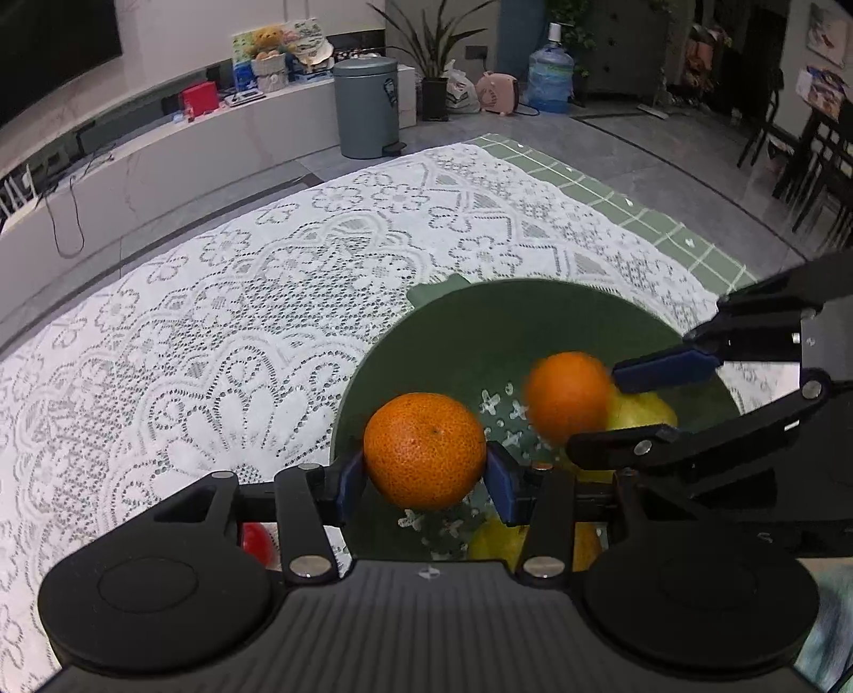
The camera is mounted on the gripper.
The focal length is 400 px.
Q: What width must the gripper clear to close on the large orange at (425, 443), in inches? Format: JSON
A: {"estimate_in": 1.7}
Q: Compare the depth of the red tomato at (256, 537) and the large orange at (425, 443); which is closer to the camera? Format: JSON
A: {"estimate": "large orange"}
